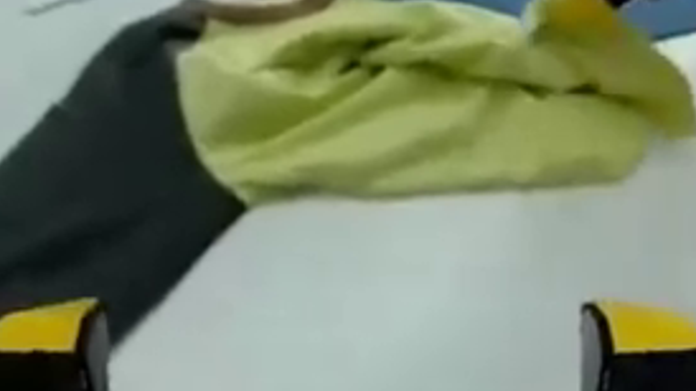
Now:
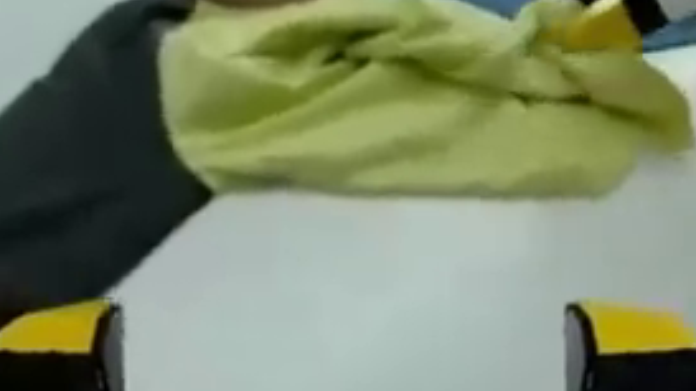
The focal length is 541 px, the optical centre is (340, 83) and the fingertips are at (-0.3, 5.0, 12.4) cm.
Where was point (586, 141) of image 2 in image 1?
[598, 130]
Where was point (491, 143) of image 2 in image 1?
[509, 137]
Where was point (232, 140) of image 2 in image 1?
[260, 152]
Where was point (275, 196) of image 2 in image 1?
[304, 205]
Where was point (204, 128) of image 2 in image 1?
[231, 142]
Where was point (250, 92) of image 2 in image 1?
[273, 104]
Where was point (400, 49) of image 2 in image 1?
[414, 54]
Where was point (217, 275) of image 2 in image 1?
[256, 285]
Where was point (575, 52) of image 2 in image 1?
[581, 44]
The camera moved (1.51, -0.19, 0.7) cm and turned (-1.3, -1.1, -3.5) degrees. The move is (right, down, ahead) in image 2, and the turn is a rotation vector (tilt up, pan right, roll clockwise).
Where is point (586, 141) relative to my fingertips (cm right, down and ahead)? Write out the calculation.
Same point in image 1: (598, 130)
Lens distortion: too large to triangulate
Depth by eye: about 27.6 cm
Right of the camera: about 13.6 cm
Down from the camera: about 3.2 cm
From the fingertips = (right, down, depth) - fingertips = (13.6, 3.2, 27.6) - (-0.3, 5.0, 12.4) = (13.9, -1.8, 15.2) cm
If I closed now, would that point be between the fingertips? no
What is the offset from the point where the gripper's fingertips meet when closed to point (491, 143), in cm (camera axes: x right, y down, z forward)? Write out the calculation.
Same point in image 1: (509, 137)
Lens distortion: small
With the camera's turn undone = (509, 137) rotated by (1.3, 1.1, 3.5) degrees = (517, 135)
Parallax in x = 517 - 491 = 26 px
Pixels from centre = 517 - 340 = 177 px
Depth = (focal length * move right - pixels from centre * move ahead) / parallax = (541 * 1.51 - 177 * 0.7) / 26 = (816.91 - 123.9) / 26 = 693.01 / 26 = 26.7 cm
Right of the camera: about 7.7 cm
Down from the camera: about 3.1 cm
From the fingertips = (right, down, depth) - fingertips = (7.7, 3.1, 26.7) - (-0.3, 5.0, 12.4) = (8.0, -1.9, 14.3) cm
If I closed now, would that point be between the fingertips? no
